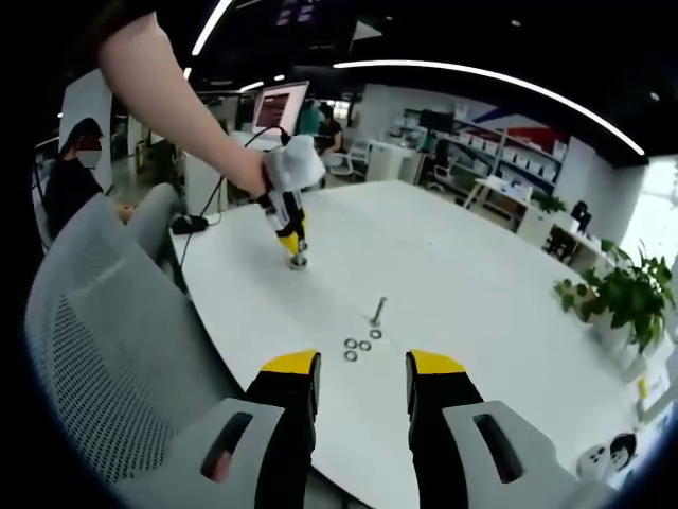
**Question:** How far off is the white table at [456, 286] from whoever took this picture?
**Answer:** About 47.2 centimeters.

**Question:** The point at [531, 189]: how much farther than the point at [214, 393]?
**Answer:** The point at [531, 189] is farther by 202.5 centimeters.

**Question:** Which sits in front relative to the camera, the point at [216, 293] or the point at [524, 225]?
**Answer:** The point at [216, 293], I think.

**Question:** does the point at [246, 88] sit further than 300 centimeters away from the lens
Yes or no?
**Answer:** Yes.

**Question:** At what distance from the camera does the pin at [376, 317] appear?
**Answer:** Somewhere near 34.1 centimeters.

